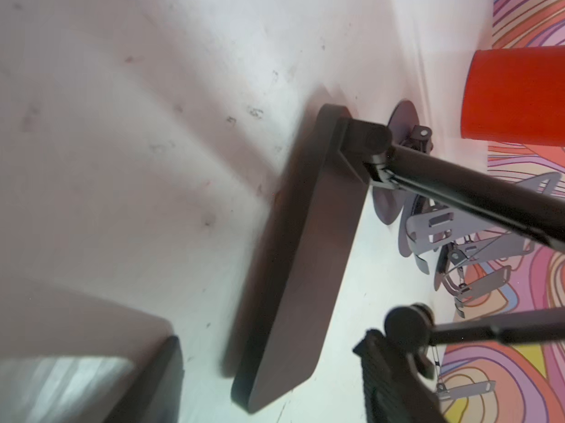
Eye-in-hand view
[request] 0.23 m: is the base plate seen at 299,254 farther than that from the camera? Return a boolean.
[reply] false
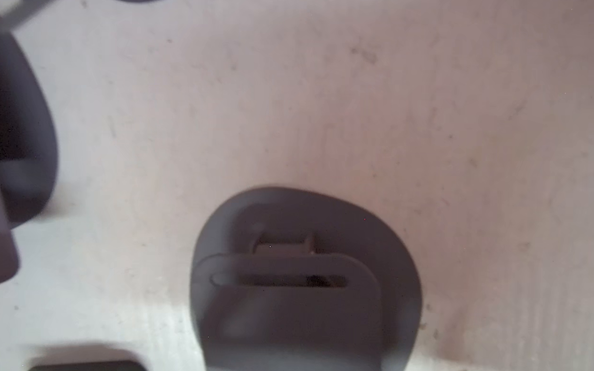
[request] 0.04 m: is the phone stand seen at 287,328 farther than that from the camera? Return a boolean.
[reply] true
